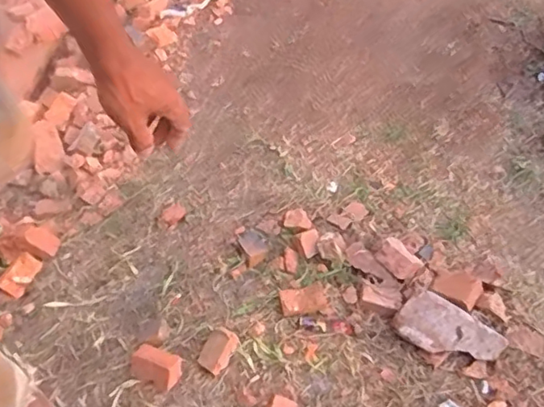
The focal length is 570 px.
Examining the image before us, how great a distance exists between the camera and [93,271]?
3.863 ft

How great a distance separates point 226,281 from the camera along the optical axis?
1093 mm

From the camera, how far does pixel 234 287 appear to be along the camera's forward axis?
1.086 m

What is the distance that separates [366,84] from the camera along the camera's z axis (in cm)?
133.1

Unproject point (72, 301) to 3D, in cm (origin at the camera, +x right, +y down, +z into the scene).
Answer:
(-39.3, 19.3, 115.1)

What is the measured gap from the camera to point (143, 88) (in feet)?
1.823

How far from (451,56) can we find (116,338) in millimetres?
976

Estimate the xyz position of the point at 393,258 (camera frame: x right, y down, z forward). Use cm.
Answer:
(22.3, 10.1, 103.4)

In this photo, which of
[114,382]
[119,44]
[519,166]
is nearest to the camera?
[119,44]

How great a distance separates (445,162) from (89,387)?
82.6 centimetres

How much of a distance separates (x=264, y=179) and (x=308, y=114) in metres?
0.195

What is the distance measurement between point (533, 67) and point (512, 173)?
1.050 ft

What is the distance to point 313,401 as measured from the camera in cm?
97.2

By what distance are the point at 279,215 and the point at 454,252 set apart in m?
0.353

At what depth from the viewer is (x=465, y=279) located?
1.050m

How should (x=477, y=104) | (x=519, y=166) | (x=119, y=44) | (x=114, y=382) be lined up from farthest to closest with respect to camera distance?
(x=477, y=104), (x=519, y=166), (x=114, y=382), (x=119, y=44)

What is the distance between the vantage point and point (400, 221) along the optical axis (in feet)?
3.725

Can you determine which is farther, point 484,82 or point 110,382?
point 484,82

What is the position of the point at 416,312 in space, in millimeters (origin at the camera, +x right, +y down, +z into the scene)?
(258, 195, 1009)

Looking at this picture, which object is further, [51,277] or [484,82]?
[484,82]

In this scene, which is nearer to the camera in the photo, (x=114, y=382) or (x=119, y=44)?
(x=119, y=44)

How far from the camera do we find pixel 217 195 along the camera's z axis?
1.226 m

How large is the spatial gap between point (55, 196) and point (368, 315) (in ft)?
2.393
